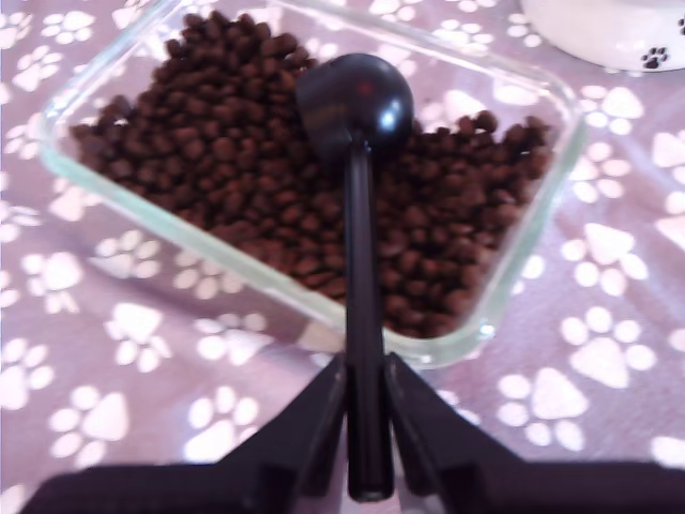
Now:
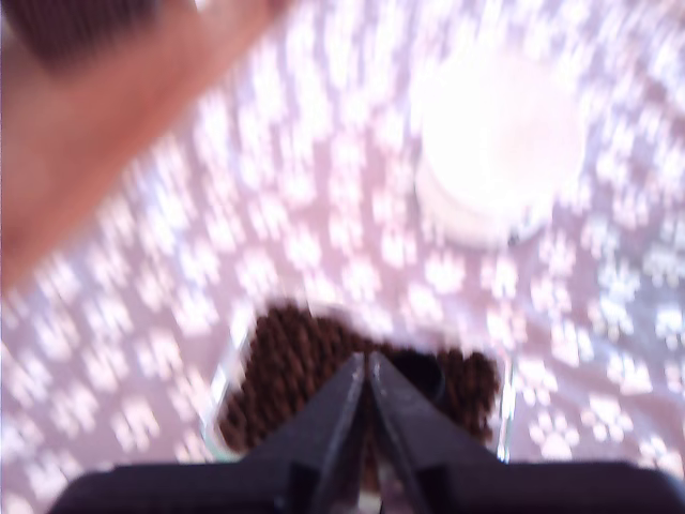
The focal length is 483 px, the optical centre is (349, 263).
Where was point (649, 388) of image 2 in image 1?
out of view
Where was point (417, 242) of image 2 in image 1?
[498, 35]
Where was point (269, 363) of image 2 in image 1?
[187, 76]
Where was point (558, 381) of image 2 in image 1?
[649, 276]
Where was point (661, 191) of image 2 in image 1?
out of view
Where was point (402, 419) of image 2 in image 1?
on the gripper
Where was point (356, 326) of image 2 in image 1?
hidden
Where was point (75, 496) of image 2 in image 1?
on the gripper
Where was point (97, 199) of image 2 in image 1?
out of view
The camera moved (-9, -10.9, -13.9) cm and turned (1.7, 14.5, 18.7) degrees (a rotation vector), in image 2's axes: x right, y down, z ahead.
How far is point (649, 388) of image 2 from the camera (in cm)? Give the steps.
Match in image 1: out of view, so can't triangulate
Depth by eye ≈ 36.3 cm
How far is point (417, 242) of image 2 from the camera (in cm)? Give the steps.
Match in image 1: (498, 35)
Lens distortion: small
Without the rotation = (498, 35) rotated by (-1.7, -14.5, -18.7) degrees = (298, 43)
Parallax in y = 43 - 242 = -199 px
Pixels from centre = 43 - 263 = -220 px
Depth = (focal length * move down - pixels from centre * move ahead) / parallax = (483 * (-10.9) - (-220) * (-13.9)) / (-199) = (-5264.7 - 3058) / (-199) = -8322.7 / (-199) = 41.8 cm
